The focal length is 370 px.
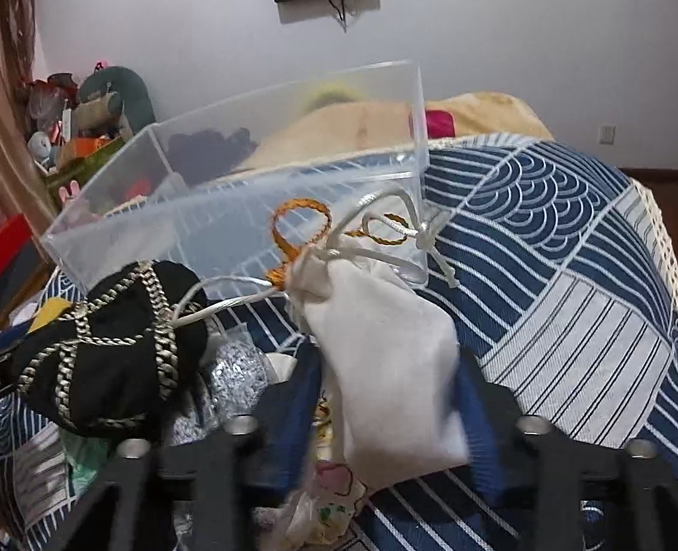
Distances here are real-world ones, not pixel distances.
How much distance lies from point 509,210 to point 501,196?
0.038 ft

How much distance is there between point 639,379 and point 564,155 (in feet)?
0.550

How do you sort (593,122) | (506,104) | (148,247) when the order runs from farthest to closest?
1. (593,122)
2. (506,104)
3. (148,247)

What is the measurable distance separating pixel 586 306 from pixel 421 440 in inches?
4.31

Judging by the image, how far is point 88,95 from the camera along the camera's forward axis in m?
1.400

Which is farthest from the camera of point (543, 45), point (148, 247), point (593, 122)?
point (593, 122)

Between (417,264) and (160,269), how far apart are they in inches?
4.91

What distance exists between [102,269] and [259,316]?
11.9cm

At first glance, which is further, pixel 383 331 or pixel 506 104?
pixel 506 104

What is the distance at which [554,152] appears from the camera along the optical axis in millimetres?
215

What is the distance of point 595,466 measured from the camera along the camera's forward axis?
56mm

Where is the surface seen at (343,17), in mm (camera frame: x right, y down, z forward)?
(-13, -1032, 1234)

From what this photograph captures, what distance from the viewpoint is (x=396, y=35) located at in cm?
125.4

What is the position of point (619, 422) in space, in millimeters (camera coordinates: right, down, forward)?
(104, 58, 102)

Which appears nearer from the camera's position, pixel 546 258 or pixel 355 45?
pixel 546 258

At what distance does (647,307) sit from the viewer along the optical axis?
13.0 centimetres

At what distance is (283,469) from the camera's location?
6.7 cm

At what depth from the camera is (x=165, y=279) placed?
0.161m

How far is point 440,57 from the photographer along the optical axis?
1.282m

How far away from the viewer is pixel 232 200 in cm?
15.6

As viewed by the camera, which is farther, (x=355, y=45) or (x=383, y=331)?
(x=355, y=45)

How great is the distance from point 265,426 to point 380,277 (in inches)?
2.19

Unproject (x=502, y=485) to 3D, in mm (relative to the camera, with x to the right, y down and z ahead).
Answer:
(30, 41, 58)
